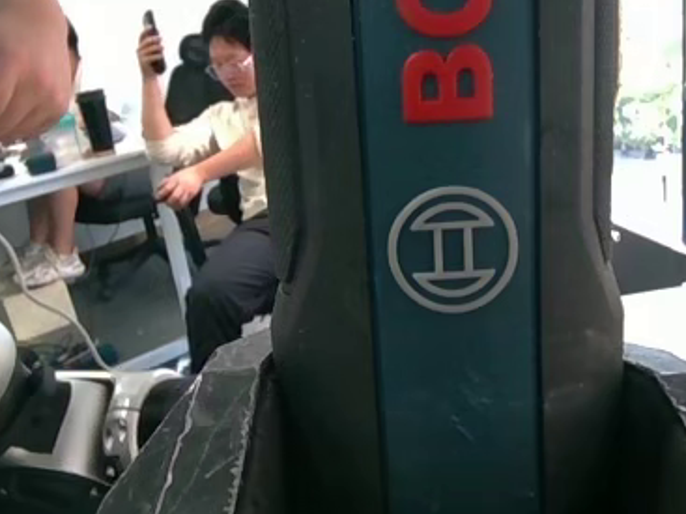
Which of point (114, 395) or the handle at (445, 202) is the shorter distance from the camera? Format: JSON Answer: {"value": "handle at (445, 202)"}
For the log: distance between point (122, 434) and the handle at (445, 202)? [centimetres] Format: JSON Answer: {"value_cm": 33.2}
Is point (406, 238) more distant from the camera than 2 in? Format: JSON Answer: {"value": true}
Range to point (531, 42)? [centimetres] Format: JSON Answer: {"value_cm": 6.3}
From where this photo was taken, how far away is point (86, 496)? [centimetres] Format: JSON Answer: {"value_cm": 34.9}
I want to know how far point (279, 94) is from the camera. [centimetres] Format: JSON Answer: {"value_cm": 6.8}
